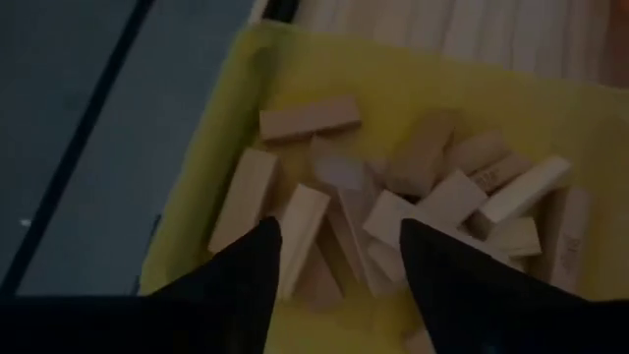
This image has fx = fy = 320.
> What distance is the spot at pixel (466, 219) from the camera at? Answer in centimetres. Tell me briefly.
It's 19 centimetres away.
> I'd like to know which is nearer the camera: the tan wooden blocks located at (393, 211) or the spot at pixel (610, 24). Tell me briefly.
The tan wooden blocks located at (393, 211), it seems.
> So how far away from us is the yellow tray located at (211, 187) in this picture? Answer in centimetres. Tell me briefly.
About 22 centimetres from the camera.
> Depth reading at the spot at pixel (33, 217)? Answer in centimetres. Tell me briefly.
Depth: 123 centimetres.
